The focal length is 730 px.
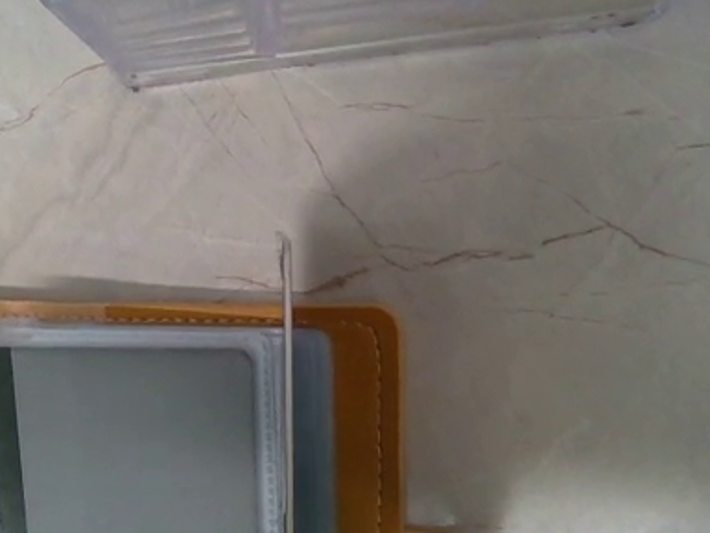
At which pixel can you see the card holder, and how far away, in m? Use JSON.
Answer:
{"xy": [373, 434], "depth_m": 0.127}

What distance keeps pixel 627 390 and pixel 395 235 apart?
0.046 metres

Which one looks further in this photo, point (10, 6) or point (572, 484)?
point (10, 6)

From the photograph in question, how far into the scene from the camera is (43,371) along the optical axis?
138 millimetres

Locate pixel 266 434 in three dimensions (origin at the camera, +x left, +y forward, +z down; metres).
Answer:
(0.016, 0.126, 0.030)

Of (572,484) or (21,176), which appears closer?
(572,484)

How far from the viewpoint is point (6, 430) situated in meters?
0.141

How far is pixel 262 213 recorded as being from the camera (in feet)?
0.440

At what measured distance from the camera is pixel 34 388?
0.138m

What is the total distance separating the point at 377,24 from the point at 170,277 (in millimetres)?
60

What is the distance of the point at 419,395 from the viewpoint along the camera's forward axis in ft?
0.424

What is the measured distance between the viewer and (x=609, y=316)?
0.120 m

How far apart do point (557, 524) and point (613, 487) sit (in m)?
0.011

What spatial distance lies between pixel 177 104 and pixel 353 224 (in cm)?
4.1

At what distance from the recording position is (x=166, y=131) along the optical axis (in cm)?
13.8

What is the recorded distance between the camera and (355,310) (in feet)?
0.422

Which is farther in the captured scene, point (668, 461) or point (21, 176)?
point (21, 176)

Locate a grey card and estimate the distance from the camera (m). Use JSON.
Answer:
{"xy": [133, 469], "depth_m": 0.134}

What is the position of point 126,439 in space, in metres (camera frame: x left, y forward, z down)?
(0.044, 0.133, 0.033)
